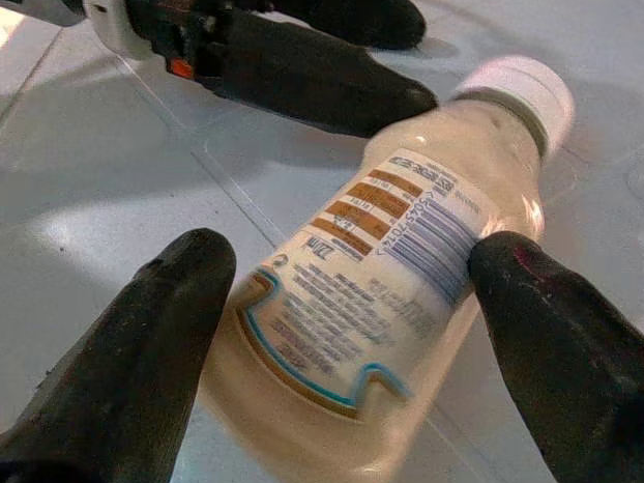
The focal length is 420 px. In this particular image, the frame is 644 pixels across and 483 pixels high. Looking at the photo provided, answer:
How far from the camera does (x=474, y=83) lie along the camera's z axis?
0.14 meters

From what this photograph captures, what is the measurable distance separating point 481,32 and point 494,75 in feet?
0.28

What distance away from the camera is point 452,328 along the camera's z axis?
0.10 meters

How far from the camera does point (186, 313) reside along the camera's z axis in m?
0.07

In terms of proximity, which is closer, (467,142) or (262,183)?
(467,142)

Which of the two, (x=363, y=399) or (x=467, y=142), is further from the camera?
(x=467, y=142)

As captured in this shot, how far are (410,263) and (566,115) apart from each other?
85 millimetres

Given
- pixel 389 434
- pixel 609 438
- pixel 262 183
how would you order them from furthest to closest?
pixel 262 183, pixel 389 434, pixel 609 438

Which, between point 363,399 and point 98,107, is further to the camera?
point 98,107

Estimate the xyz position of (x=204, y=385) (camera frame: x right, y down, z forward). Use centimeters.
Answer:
(-2.6, 3.2, 9.3)

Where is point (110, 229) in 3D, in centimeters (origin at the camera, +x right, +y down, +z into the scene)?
(-7.7, -0.4, 15.2)

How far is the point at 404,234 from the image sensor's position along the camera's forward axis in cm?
10.2

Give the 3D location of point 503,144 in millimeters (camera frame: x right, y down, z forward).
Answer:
(55, -29, 126)

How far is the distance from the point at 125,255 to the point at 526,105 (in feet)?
0.48

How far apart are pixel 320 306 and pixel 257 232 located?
6.0 centimetres

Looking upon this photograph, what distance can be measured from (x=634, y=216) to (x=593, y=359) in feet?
0.36

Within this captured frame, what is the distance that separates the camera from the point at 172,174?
164mm

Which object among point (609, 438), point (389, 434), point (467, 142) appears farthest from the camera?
point (467, 142)

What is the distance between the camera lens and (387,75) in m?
0.14

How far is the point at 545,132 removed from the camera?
0.433 ft

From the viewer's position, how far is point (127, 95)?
0.19 meters

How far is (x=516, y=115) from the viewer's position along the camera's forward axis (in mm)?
137
